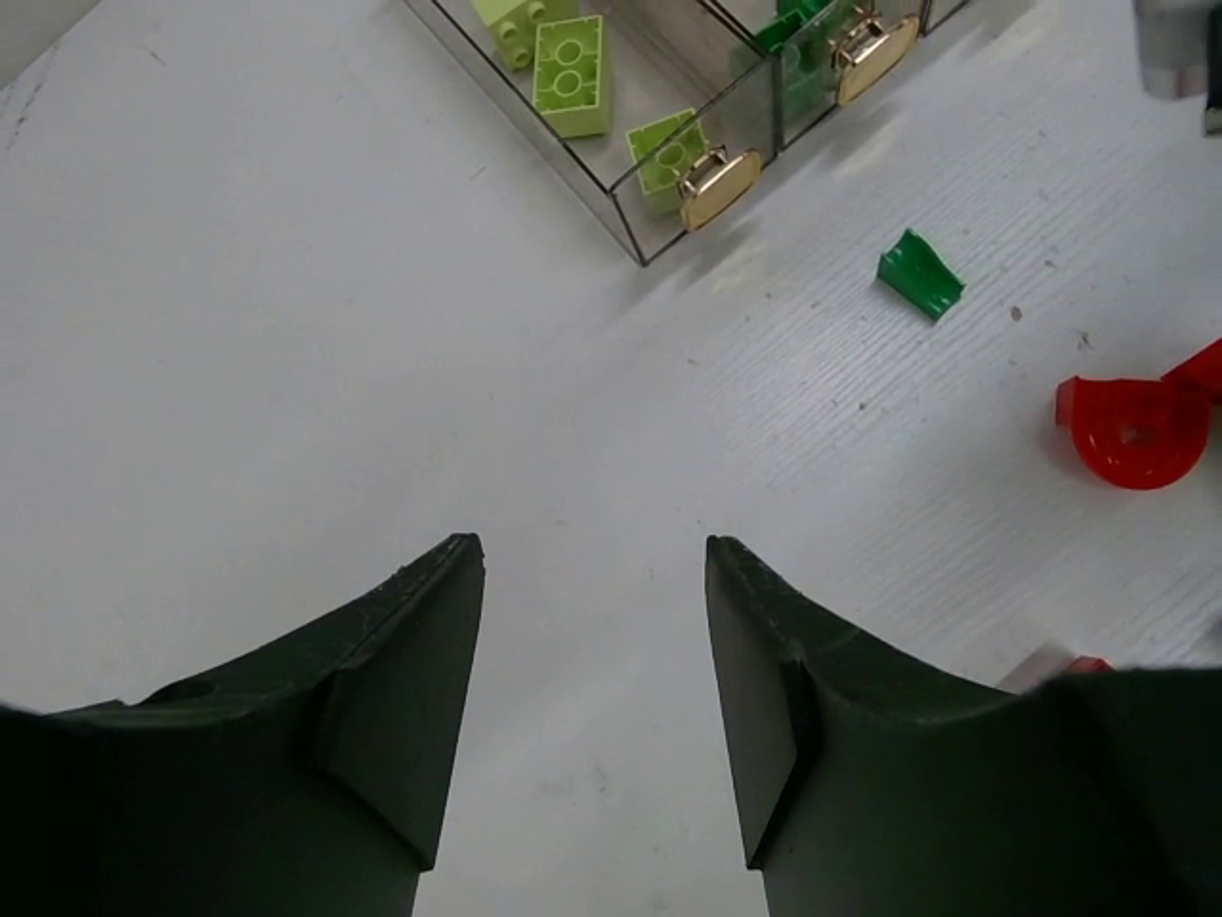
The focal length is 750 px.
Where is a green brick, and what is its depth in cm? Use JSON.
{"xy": [569, 48], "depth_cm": 34.4}
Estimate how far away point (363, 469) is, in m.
0.351
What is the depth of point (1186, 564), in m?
0.269
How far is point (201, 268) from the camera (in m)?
0.395
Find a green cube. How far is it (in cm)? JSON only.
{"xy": [516, 37], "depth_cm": 35.0}
